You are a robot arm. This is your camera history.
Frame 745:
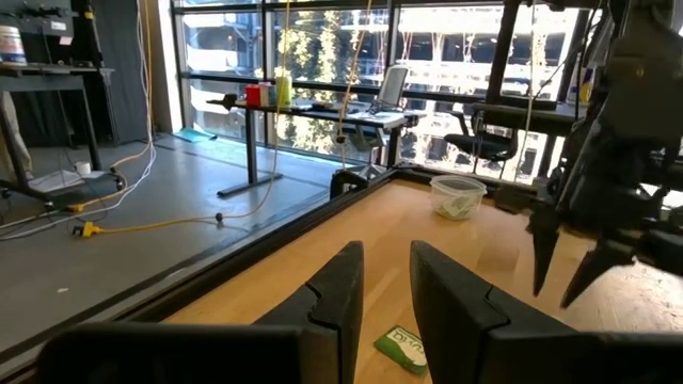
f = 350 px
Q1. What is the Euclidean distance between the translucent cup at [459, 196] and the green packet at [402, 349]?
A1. approximately 33.9 centimetres

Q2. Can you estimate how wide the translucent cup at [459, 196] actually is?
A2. approximately 8.8 centimetres

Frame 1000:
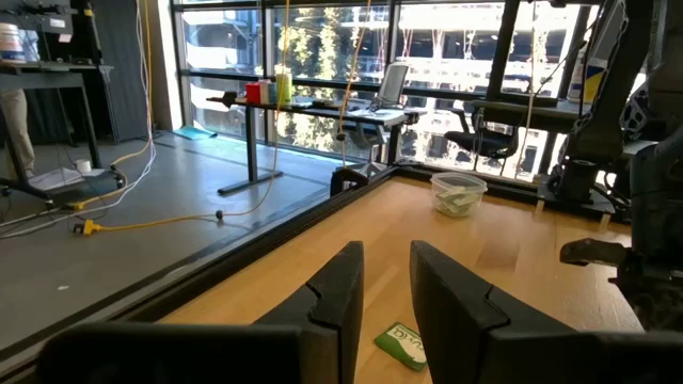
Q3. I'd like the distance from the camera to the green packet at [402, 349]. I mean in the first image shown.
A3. approximately 32.8 centimetres

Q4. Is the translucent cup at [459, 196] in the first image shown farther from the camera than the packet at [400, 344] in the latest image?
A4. yes

